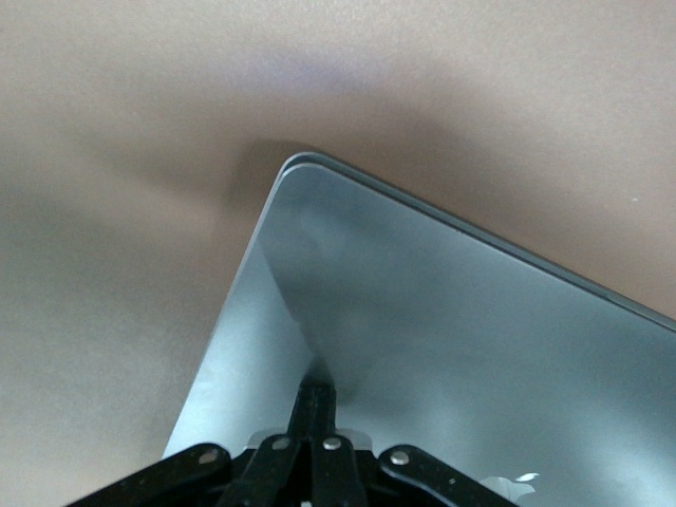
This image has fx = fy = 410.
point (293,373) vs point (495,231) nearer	point (495,231)
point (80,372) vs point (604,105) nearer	point (604,105)
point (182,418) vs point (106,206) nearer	point (106,206)
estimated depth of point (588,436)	18.7 cm
